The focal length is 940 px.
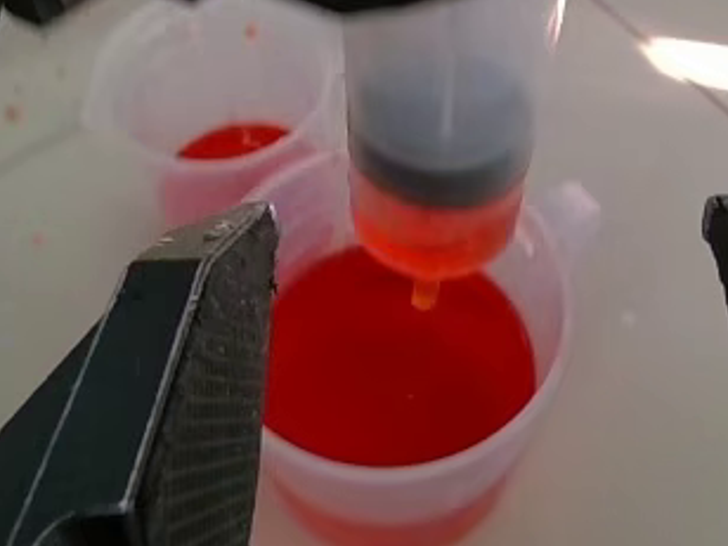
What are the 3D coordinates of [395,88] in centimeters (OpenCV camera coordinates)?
(0.6, -3.3, 16.5)

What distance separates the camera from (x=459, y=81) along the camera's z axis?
160 millimetres

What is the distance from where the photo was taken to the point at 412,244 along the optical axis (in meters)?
0.196

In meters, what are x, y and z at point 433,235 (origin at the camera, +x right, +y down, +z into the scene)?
(0.014, -0.008, 0.192)

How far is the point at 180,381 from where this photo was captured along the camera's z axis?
0.225 feet

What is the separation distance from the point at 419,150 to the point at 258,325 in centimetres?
8.8

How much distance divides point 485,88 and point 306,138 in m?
0.148

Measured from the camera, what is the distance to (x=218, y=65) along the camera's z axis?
353 millimetres

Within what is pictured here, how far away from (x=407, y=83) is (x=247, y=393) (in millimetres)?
90

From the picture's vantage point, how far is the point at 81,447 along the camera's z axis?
0.210ft

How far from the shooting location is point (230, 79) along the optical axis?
35.0 centimetres

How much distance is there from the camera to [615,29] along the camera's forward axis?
41.7cm

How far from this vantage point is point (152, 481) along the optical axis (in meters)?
0.063

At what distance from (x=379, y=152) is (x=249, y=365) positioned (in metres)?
0.098

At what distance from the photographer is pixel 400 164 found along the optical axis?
179 millimetres

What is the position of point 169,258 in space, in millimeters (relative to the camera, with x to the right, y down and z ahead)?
(-16, -1, 78)
